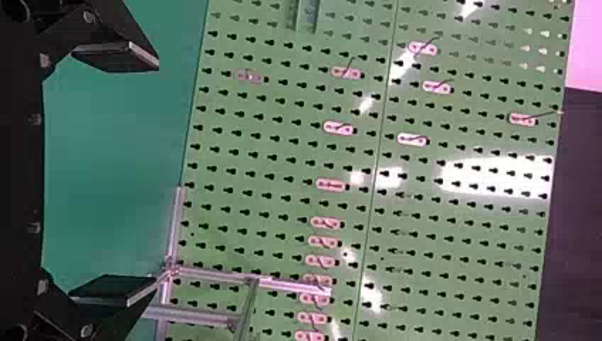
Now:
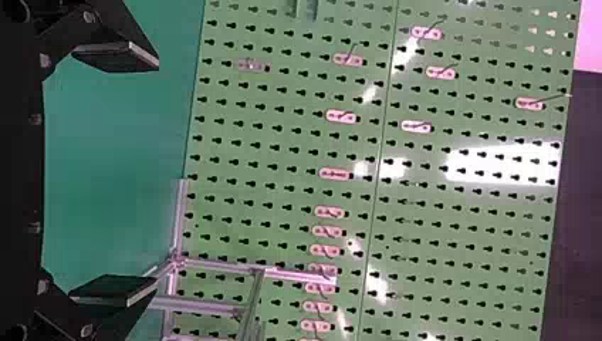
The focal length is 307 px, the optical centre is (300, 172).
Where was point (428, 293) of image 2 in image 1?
[422, 305]
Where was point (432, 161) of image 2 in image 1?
[427, 174]
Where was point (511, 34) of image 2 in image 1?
[506, 51]
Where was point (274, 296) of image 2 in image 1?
[269, 306]
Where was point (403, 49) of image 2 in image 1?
[400, 63]
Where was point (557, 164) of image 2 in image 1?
[549, 178]
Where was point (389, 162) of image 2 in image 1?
[385, 174]
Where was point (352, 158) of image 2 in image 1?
[349, 169]
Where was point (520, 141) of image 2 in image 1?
[513, 155]
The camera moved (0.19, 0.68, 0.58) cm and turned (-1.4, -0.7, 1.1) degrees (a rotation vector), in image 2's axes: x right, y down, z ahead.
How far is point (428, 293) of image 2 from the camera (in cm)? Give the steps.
In image 1: (422, 305)
Lens distortion: small
With the camera's turn undone = (422, 305) rotated by (1.4, 0.7, -1.1) degrees = (428, 294)
Disparity in y = 294 - 293 = 1 px, too small to triangulate
Estimated depth ~ 80.9 cm
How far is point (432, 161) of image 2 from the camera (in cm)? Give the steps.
In image 1: (427, 174)
Lens distortion: small
With the camera's turn undone = (427, 174) rotated by (1.4, 0.7, -1.1) degrees = (431, 164)
Disparity in y = 164 - 161 = 3 px, too small to triangulate
Estimated depth ~ 80.7 cm
